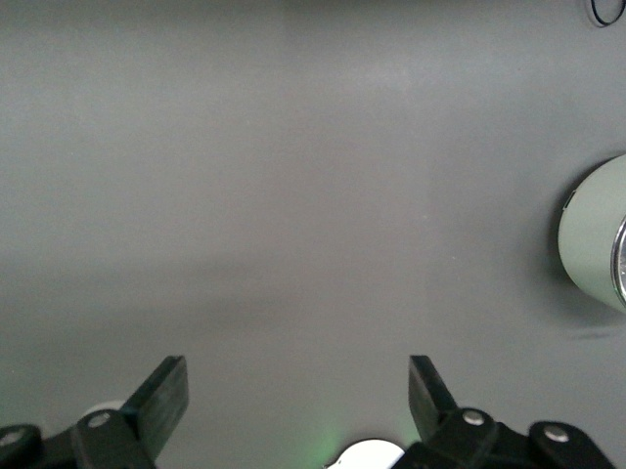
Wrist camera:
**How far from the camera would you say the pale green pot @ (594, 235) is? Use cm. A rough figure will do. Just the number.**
51

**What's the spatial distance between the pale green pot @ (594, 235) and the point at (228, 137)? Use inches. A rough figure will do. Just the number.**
21

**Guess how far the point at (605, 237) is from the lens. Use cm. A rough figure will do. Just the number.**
49

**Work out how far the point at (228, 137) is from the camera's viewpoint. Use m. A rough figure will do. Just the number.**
0.57

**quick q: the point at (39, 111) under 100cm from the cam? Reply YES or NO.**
YES.

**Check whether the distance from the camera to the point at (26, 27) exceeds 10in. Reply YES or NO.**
YES.

